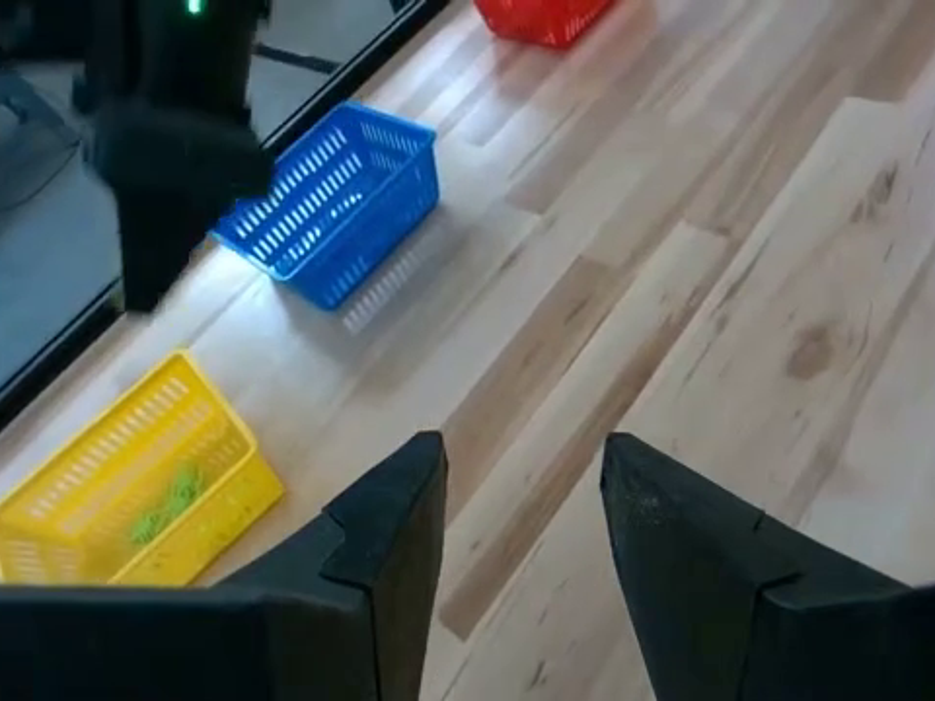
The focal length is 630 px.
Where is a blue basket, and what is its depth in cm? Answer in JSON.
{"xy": [281, 232], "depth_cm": 50.1}
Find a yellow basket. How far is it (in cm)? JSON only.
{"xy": [61, 526], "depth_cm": 39.3}
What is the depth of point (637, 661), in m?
0.277
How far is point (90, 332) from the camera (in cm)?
51.9
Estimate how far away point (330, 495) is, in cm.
37.2
